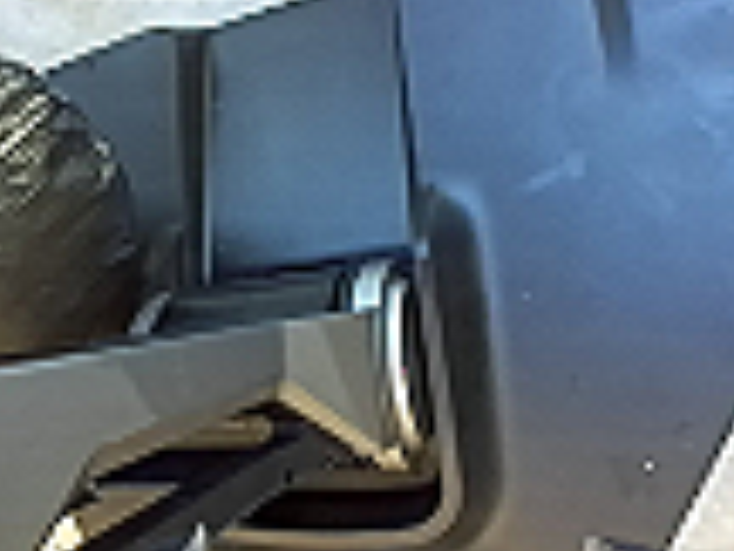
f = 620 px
Relative to the camera, point column 621, row 57 sits at a depth of 39.2 centimetres.
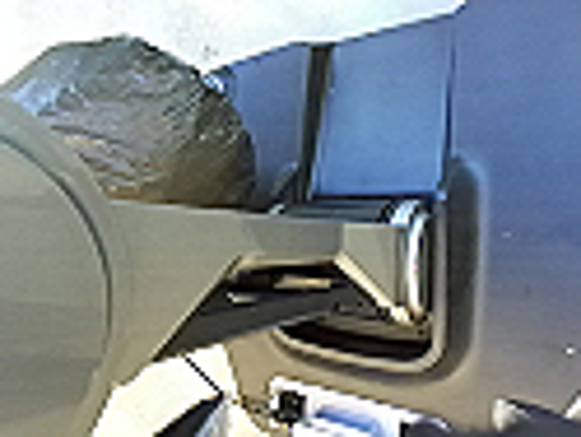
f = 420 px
Relative to the camera, the bag at column 151, row 123 sits at a depth of 36.9 centimetres.
